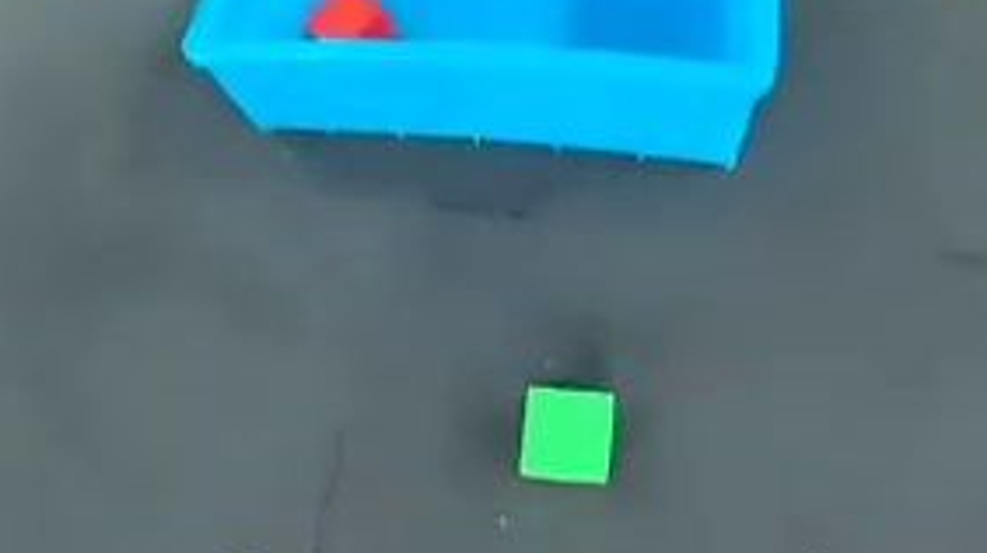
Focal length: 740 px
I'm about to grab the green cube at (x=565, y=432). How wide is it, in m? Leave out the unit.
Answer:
0.032
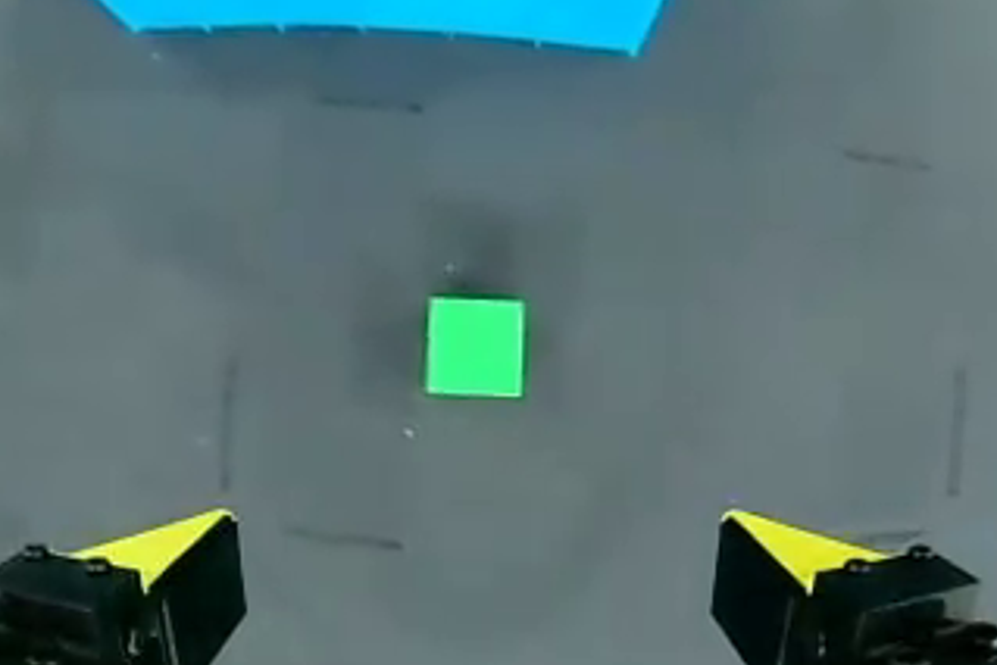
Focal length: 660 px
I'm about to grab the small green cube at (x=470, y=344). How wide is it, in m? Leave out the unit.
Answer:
0.030
